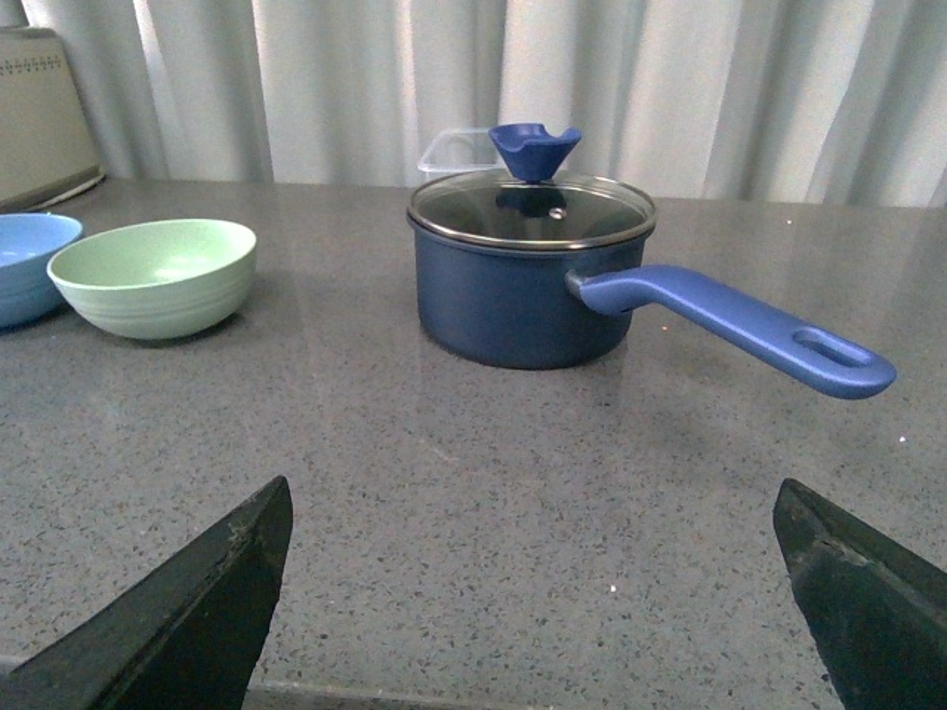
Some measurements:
(1) Would a depth camera at this viewpoint give the dark navy saucepan a greater depth reading than the long blue handle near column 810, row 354?
Solution: yes
(2) After the wrist spins the camera half a turn around its viewing axis, where would the long blue handle be relative to the dark navy saucepan: left or right?
Solution: left
(3) Which of right or left would make the claim 'the long blue handle isn't on the gripper's ___' the truth, judging by the camera view?
Solution: left
(4) With focus locked on the long blue handle, does the dark navy saucepan sit behind the focus or in front of the focus?
Solution: behind the focus
